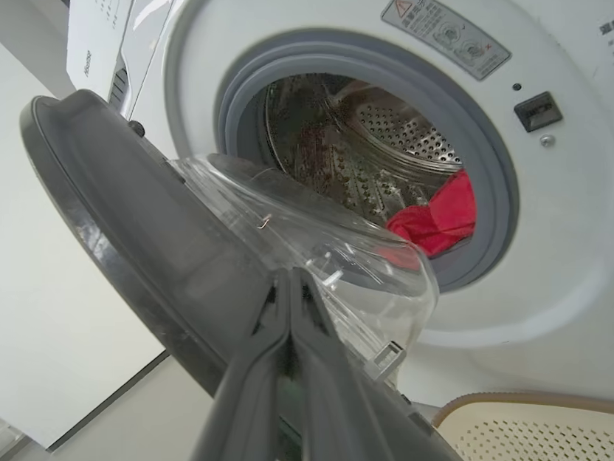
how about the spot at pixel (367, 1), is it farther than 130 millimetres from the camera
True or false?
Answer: True
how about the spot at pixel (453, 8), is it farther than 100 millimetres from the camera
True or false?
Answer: True
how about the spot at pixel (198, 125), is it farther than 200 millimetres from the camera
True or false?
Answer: True
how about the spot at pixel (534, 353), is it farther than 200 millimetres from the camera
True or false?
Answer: True
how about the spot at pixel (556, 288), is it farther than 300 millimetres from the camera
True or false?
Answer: True
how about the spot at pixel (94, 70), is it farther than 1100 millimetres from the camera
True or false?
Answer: False
